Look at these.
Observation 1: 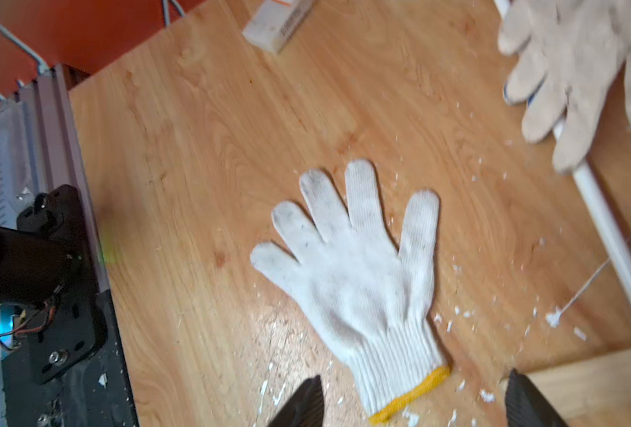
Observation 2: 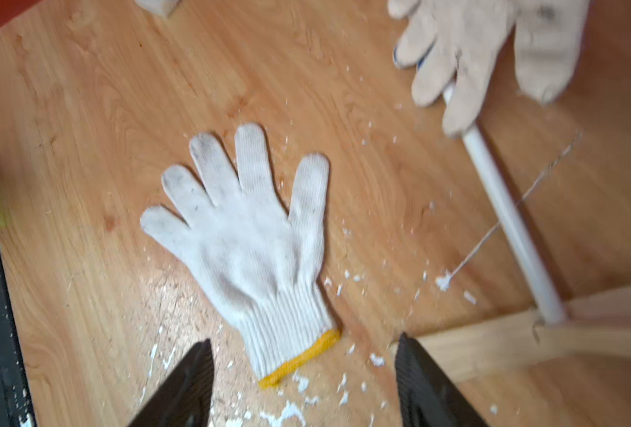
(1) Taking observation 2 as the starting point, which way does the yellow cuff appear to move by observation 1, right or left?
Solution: Right.
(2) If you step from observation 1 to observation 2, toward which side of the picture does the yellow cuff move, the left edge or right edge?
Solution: Left edge.
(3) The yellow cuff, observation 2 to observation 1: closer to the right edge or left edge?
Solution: Right edge.
